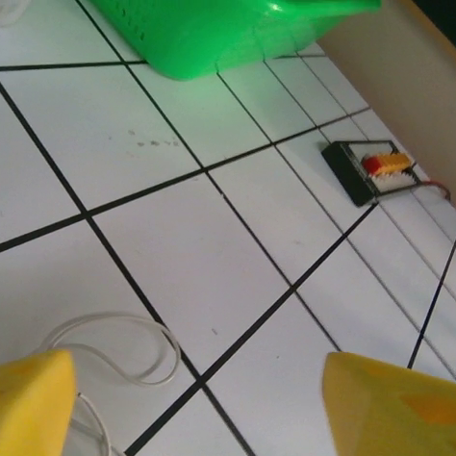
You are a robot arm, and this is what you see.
**Checking: how far is the small circuit board at (371, 169) from my camera right now? Tell me briefly.**
Maybe 37.1 centimetres.

**In which direction and by how much should the end effector translate sideways to align with the green basket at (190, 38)? Tell me briefly.**
For the green basket: 0.4 centimetres to the left.

**Is the target, the small circuit board at (371, 169), left or right of where the fingers are? Tell me briefly.**
Should be right.

**To aim the TCP right at the green basket, is that up or down in the image? Tell me briefly.**
Needs to go up.

